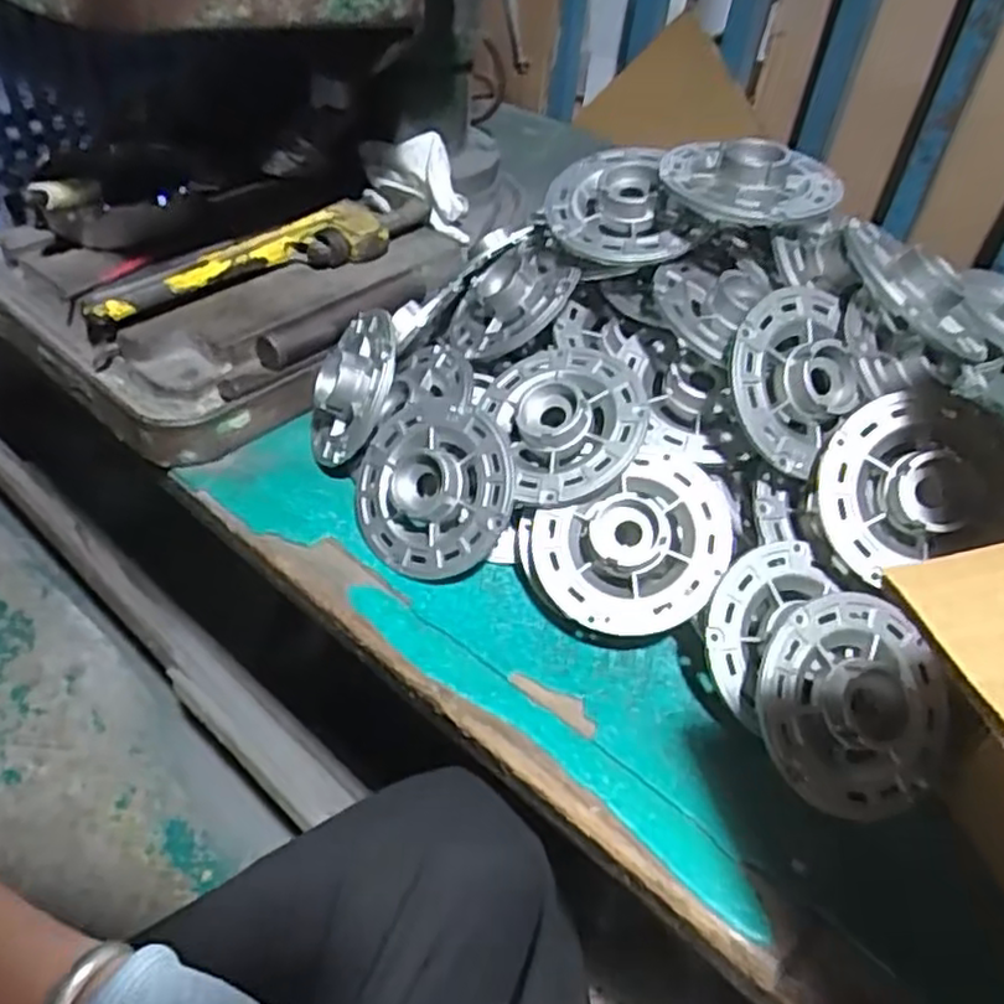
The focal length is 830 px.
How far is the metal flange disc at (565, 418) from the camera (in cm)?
50.4
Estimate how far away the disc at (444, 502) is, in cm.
50.9
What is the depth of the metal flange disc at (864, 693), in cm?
42.4
